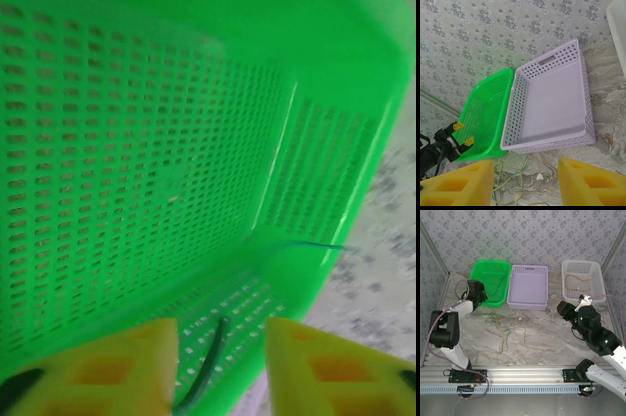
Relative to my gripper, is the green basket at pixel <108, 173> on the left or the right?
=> left
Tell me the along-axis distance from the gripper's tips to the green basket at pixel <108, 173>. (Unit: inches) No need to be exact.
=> about 4 inches
